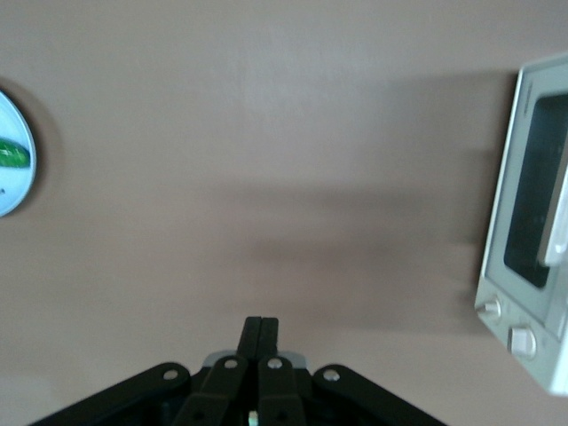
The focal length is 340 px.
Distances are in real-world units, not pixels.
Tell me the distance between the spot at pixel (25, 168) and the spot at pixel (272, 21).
around 17.4 inches
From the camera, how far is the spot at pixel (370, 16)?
around 18.4 inches
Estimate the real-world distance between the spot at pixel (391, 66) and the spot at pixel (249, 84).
around 8.0 inches
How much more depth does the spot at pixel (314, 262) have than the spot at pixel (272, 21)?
around 3.4 inches
